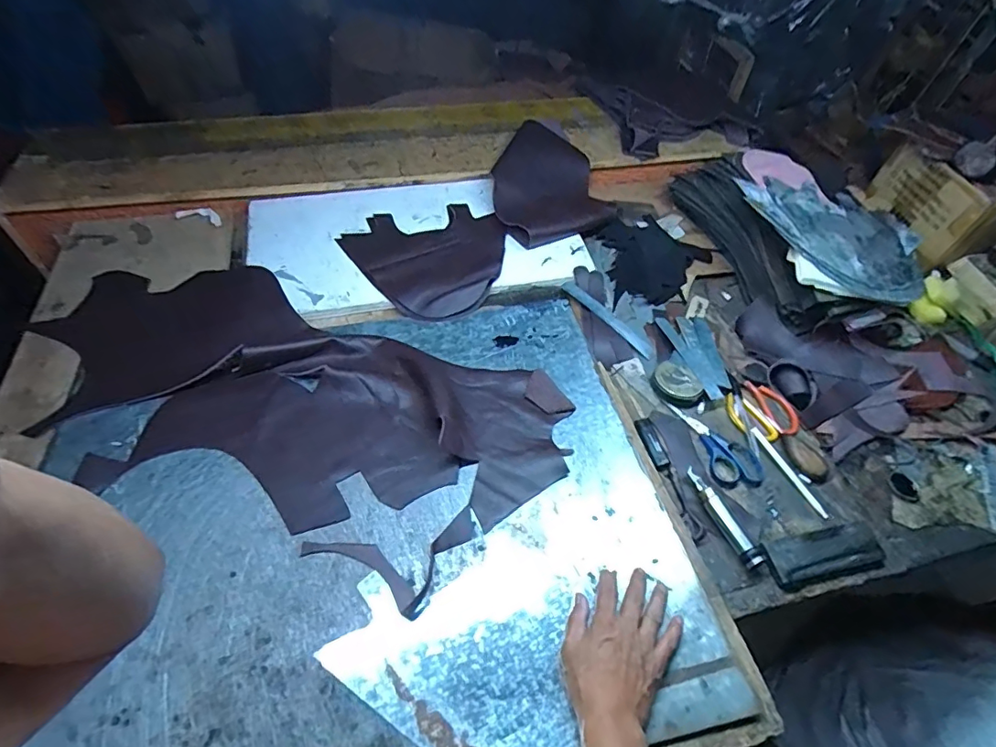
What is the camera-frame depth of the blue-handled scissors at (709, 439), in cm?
75.1
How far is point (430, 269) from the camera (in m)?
0.93
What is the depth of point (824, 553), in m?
0.64
